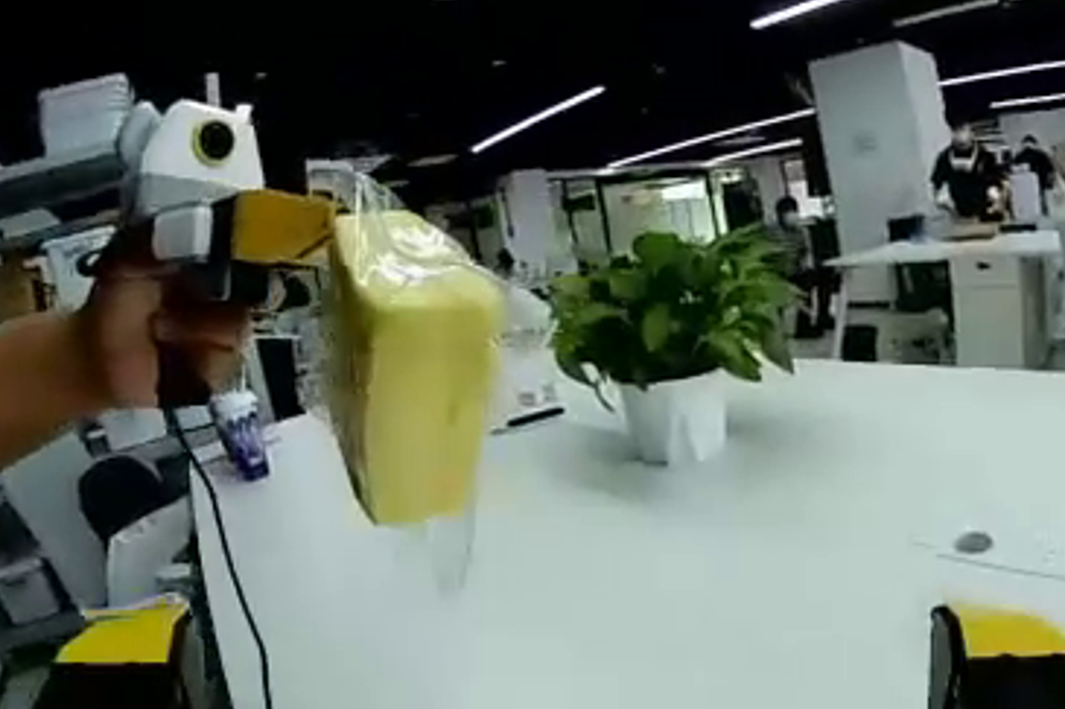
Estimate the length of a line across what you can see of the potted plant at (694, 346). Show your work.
Real span ≈ 32.5 cm
Opposite edges: (558, 354), (786, 341)
Apparent span = √((786 - 558)² + (354 - 341)²) = 228 px
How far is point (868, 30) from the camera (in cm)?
434.6
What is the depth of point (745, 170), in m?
5.548
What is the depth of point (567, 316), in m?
0.842
